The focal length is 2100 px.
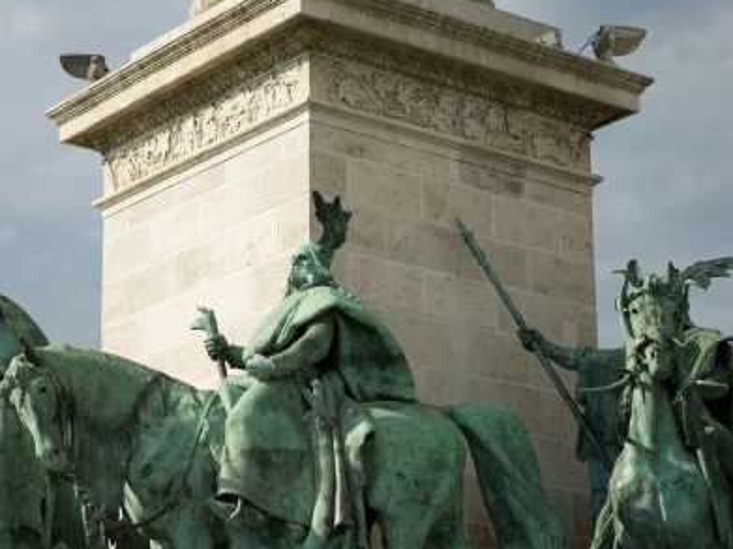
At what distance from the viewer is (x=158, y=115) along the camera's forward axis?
19258mm

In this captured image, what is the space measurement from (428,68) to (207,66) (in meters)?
1.95

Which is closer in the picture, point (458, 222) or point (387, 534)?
point (387, 534)

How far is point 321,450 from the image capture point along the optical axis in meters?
14.4

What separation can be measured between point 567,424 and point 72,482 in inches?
182

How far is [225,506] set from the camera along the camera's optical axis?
14.3 meters

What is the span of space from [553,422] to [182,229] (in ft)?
12.1

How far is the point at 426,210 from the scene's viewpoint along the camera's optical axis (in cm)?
1798

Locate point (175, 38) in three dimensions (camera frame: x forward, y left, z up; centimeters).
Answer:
(1862, 170, 211)

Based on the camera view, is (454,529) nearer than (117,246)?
Yes

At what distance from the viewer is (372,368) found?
49.7ft

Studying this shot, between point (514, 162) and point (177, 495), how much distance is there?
17.9 feet

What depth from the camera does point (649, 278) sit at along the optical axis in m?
15.0

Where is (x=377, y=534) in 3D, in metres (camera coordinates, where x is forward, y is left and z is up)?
(16.67, -0.09, -2.07)

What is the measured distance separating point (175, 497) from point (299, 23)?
4.66 meters

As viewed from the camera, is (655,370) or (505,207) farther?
(505,207)

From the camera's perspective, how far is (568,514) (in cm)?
1796

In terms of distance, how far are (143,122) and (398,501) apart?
6.22 metres

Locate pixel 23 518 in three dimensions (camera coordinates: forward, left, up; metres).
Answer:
(16.31, 2.68, -1.91)

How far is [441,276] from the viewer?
17.9 metres

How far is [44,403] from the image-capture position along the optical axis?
1445 cm
